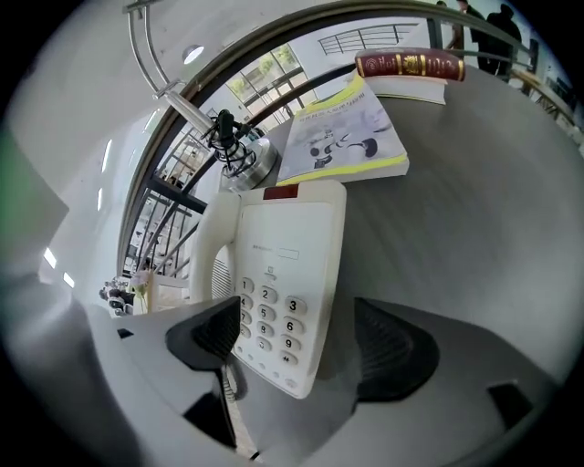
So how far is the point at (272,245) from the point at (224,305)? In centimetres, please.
About 6.3 centimetres
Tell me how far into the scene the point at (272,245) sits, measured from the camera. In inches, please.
About 4.7 inches
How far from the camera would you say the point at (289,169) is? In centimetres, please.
About 21.4 centimetres
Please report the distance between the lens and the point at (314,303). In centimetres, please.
About 9.5 centimetres
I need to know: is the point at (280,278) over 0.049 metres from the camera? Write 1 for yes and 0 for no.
1
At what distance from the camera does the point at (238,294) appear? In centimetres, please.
About 13.8 centimetres
